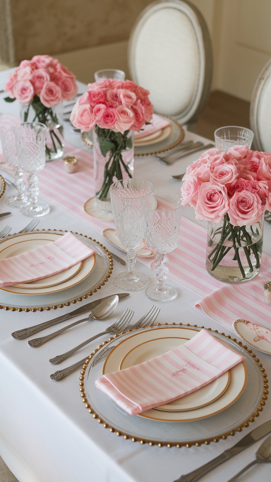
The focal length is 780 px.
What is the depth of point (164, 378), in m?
1.35
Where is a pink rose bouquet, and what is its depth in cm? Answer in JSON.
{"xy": [231, 203], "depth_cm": 150.5}
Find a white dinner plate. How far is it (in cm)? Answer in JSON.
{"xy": [163, 346], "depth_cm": 143.3}
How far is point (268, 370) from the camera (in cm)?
141.6
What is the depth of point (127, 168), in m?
1.93
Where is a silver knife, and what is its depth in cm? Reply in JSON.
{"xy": [59, 319], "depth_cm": 152.5}
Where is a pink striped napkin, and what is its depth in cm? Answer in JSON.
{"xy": [169, 374], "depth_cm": 136.0}
